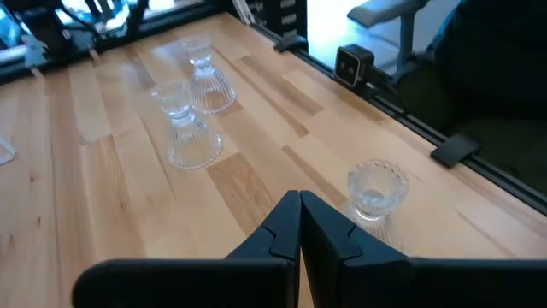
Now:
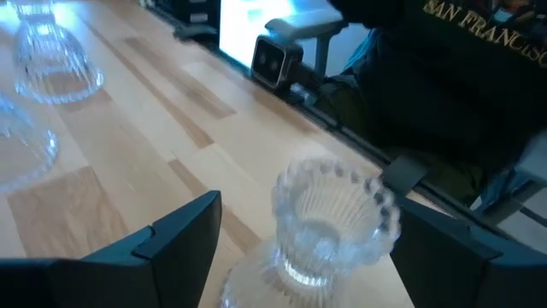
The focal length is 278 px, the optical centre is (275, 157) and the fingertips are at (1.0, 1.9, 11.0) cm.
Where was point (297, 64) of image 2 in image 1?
[369, 68]
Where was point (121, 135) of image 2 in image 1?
[253, 132]
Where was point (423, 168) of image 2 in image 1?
[474, 144]
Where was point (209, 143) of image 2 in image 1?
[306, 133]
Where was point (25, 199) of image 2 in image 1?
[214, 170]
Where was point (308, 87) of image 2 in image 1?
[379, 84]
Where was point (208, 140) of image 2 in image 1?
[306, 131]
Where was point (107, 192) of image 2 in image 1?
[251, 167]
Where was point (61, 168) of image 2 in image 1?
[226, 153]
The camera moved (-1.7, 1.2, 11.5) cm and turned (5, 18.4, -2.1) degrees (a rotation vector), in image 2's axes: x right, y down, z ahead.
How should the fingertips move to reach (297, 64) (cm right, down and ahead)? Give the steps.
In image 1: (369, 68)
Lens distortion: small
With the camera's turn undone = (369, 68) rotated by (-5, -18.4, 2.1) degrees = (278, 100)
Parallax in y = 100 - 64 = 36 px
Pixels from centre = 100 - 157 = -57 px
Depth = (focal length × move down - pixels from centre × move ahead) / parallax = (278 × 1.2 - (-57) × 11.5) / 36 = (333.6 - (-655.5)) / 36 = 989.1 / 36 = 27.5 cm
Right of the camera = (x - centre x) × depth / focal length = (297 - 275) × 27.5 / 278 = 2.2 cm
Down from the camera = (y - centre y) × depth / focal length = (64 - 157) × 27.5 / 278 = -9.2 cm
From the fingertips = (right, down, depth) - fingertips = (2.2, -9.2, 27.5) - (1.0, 1.9, 11.0) = (1.2, -11.1, 16.5) cm
Between the fingers? no
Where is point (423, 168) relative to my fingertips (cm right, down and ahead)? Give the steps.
In image 1: (474, 144)
Lens distortion: small
With the camera's turn undone = (474, 144) rotated by (-5, -18.4, 2.1) degrees = (361, 173)
Parallax in x = 361 - 423 = -62 px
Pixels from centre = 361 - 275 = 86 px
Depth = (focal length × move right - pixels from centre × move ahead) / parallax = (278 × (-1.7) - 86 × 11.5) / (-62) = (-472.6 - 989) / (-62) = -1461.6 / (-62) = 23.6 cm
Right of the camera = (x - centre x) × depth / focal length = (423 - 275) × 23.6 / 278 = 12.6 cm
Down from the camera = (y - centre y) × depth / focal length = (168 - 157) × 23.6 / 278 = 0.9 cm
From the fingertips = (right, down, depth) - fingertips = (12.6, 0.9, 23.6) - (1.0, 1.9, 11.0) = (11.6, -1.0, 12.6) cm
Between the fingers? no
